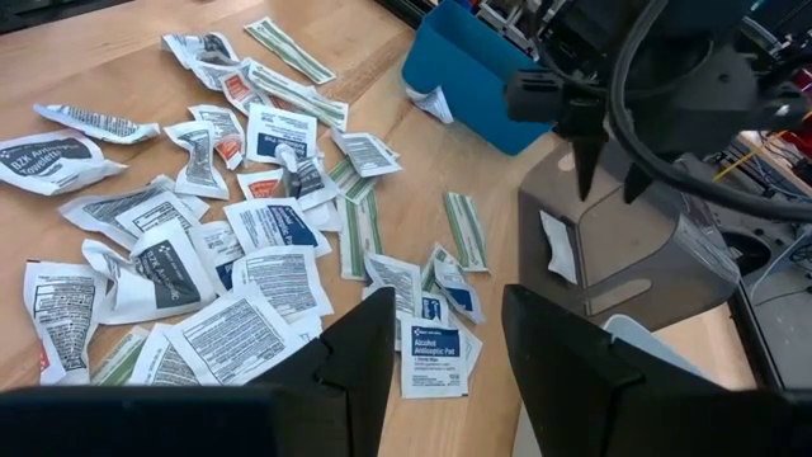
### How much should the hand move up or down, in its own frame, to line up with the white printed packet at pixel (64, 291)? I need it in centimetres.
3.7 cm down

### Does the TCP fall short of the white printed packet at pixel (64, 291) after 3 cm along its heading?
yes

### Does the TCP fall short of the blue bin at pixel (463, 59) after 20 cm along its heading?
yes

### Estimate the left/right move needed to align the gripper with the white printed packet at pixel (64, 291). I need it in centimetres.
17.1 cm to the left

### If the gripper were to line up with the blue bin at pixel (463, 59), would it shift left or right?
right

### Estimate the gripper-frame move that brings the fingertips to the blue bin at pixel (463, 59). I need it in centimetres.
4.5 cm to the right / 7.3 cm up / 36.6 cm forward

